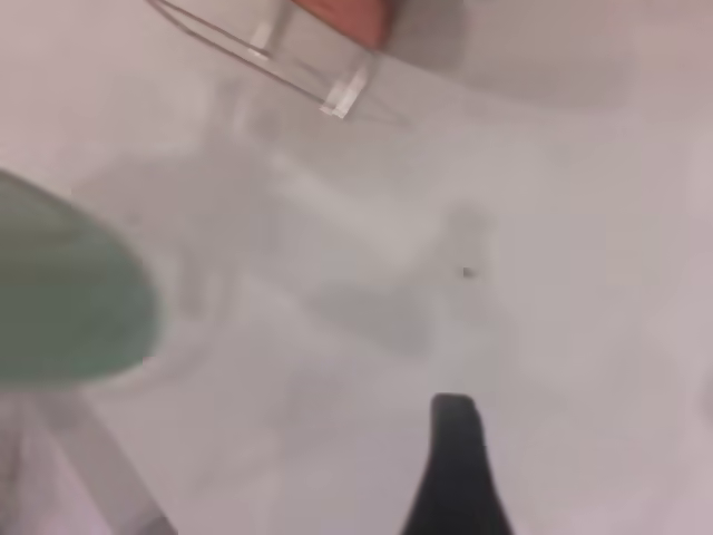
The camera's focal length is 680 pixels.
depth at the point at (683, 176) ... 266 millimeters
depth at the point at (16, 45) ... 641 millimeters
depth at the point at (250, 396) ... 401 millimeters
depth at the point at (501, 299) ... 307 millimeters
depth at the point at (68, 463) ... 512 millimeters
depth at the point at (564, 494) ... 280 millimeters
